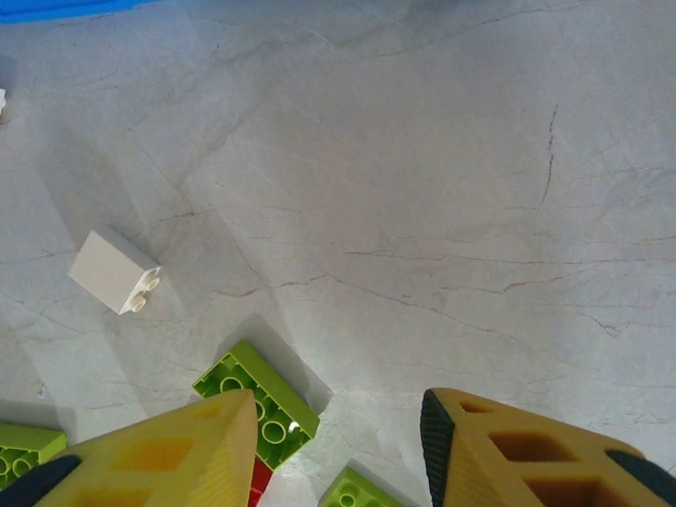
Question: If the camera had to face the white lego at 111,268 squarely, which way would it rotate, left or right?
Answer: Left.

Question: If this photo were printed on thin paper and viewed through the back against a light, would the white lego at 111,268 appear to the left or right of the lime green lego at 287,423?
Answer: Right.

